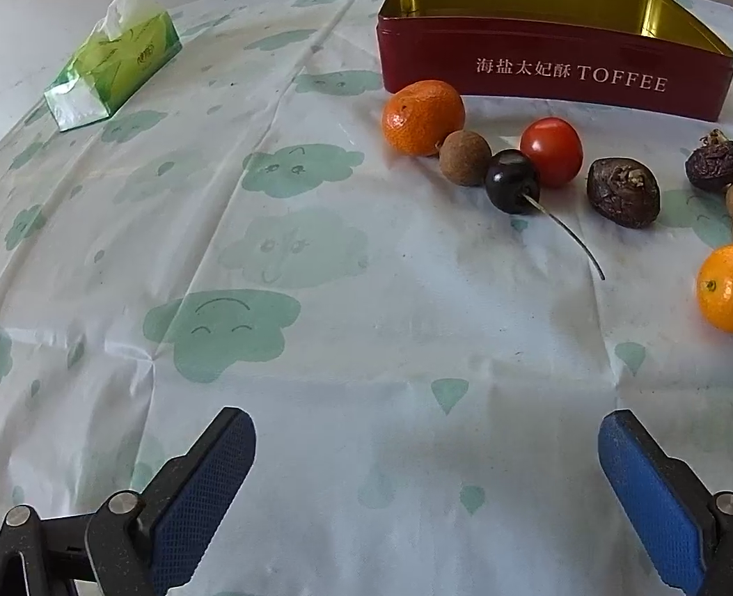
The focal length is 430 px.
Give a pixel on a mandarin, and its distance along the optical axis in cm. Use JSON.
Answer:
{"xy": [422, 118], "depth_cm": 18.2}

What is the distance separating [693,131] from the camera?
0.633 ft

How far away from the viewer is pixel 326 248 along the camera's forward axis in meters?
0.180

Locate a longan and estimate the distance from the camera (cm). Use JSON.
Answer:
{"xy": [464, 156], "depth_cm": 17.4}

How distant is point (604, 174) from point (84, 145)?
0.391m

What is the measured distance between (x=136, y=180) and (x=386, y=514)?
0.245m

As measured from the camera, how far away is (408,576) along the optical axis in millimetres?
104

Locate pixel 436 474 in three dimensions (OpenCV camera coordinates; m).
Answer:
(0.020, 0.053, 0.120)

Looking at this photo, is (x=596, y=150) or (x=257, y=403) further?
(x=596, y=150)

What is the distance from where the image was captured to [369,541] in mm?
113

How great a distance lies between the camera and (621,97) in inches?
8.11

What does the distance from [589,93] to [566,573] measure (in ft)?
0.813

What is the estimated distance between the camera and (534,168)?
6.34 inches

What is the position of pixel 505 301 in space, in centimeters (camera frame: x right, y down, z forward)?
(5.0, 0.2, 15.0)

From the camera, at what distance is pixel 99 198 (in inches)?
9.59

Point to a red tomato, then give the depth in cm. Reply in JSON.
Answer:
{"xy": [551, 151], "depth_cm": 16.4}

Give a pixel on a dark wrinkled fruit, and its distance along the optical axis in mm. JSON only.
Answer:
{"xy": [623, 191], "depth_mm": 151}

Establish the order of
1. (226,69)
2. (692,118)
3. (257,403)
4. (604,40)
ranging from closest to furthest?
(257,403) < (604,40) < (692,118) < (226,69)

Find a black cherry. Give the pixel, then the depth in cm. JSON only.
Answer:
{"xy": [513, 180], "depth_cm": 15.9}

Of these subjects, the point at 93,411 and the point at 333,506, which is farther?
the point at 93,411

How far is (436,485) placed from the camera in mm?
118

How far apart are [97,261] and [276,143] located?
0.123 m
